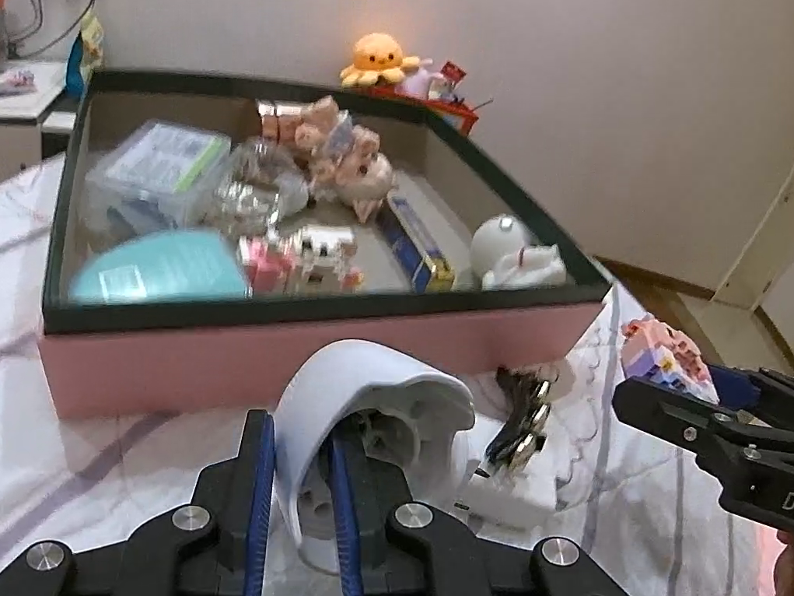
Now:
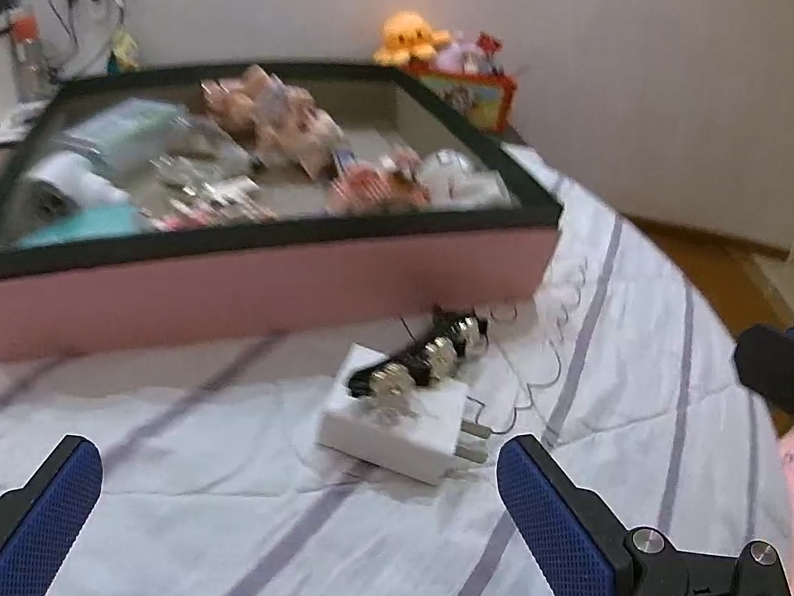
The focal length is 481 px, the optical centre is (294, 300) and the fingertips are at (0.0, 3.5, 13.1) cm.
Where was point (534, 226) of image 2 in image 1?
[587, 301]
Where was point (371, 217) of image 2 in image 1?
[467, 292]
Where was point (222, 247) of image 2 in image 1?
[351, 315]
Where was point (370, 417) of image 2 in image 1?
[496, 481]
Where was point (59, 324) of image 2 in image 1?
[151, 383]
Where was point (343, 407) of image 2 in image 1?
[477, 474]
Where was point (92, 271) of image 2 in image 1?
[202, 332]
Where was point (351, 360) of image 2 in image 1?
[474, 429]
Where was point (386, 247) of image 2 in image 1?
[473, 319]
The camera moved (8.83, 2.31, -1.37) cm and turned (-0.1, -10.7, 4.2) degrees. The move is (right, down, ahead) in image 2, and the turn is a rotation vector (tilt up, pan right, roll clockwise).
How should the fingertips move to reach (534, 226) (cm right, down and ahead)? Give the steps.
In image 1: (587, 301)
Lens distortion: too large to triangulate
Depth ≈ 21.2 cm
Right of the camera ≈ 11.7 cm
Down from the camera ≈ -3.6 cm
Offset = (right, down, depth) − fingertips = (11.7, -3.6, 21.2) − (0.0, 3.5, 13.1) = (11.7, -7.1, 8.1) cm
Between the fingers? no
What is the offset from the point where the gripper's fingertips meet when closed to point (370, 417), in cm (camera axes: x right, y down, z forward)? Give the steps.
In image 1: (496, 481)
Lens distortion: too large to triangulate
Depth ≈ 16.6 cm
Right of the camera ≈ 2.7 cm
Down from the camera ≈ 4.2 cm
Offset = (right, down, depth) − fingertips = (2.7, 4.2, 16.6) − (0.0, 3.5, 13.1) = (2.7, 0.7, 3.5) cm
Between the fingers? no
